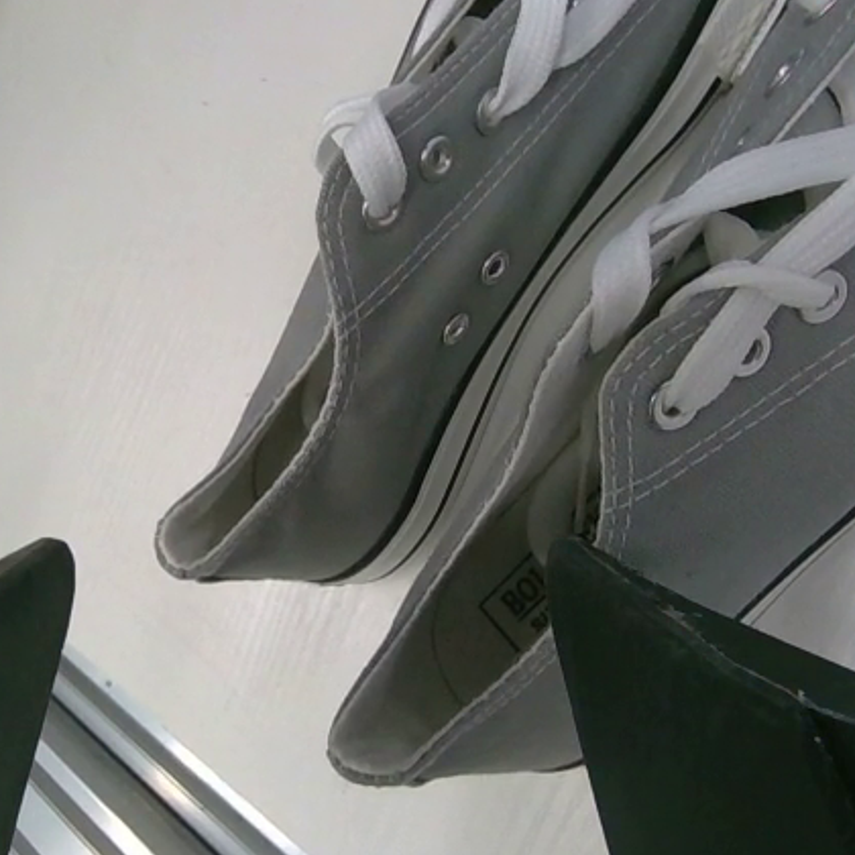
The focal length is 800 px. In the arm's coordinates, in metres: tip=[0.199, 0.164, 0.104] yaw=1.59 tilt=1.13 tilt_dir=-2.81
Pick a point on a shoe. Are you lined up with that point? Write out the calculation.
Shoe: pixel (552, 74)
Going straight down, the gripper lands at: (491, 565)
Error right in the picture: about 0.041 m
Error up in the picture: about 0.104 m
Picture right, in the arm's axes = (cos(yaw), sin(yaw)) = (cos(1.59), sin(1.59)) = (-0.019, 1.000)
Picture up, in the arm's axes = (-sin(yaw), cos(yaw)) = (-1.000, -0.019)
Move = error right * picture right + error up * picture up = 0.041 * (-0.019, 1.000) + 0.104 * (-1.000, -0.019) = (-0.105, 0.039) m
New position = tip + move = (0.199, 0.164) + (-0.105, 0.039) = (0.094, 0.203) m
Distance to move = sqrt((-0.105)^2 + 0.039^2) = 0.112 m
Lined up (within 0.02 m)? 0.112 >= 0.02, so no
